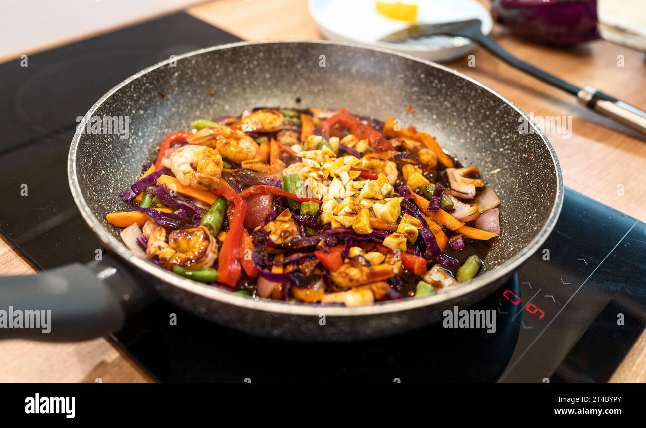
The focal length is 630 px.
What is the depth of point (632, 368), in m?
0.32
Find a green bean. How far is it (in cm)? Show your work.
Pixel: (197, 273)
Endpoints: (172, 270), (217, 277)
Span in pixels = sqrt((217 - 172)^2 + (277 - 270)^2) = 46 px
True span: about 2.3 cm
Depth = focal length * true span / span in pixels = 630 * 2.3 / 46 = 31.5 cm
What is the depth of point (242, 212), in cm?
35.6
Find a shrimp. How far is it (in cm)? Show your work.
Pixel: (181, 246)
Endpoints: (148, 240), (217, 253)
Span in pixels = sqrt((217 - 148)^2 + (253 - 240)^2) = 70 px
True span: about 3.7 cm
Depth = focal length * true span / span in pixels = 630 * 3.7 / 70 = 33.3 cm
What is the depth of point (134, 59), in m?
0.54
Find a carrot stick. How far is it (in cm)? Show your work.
Pixel: (419, 139)
Endpoints: (385, 122), (452, 159)
Span in pixels = sqrt((452 - 385)^2 + (159 - 122)^2) = 77 px
True span: about 5.3 cm
Depth = focal length * true span / span in pixels = 630 * 5.3 / 77 = 43.4 cm
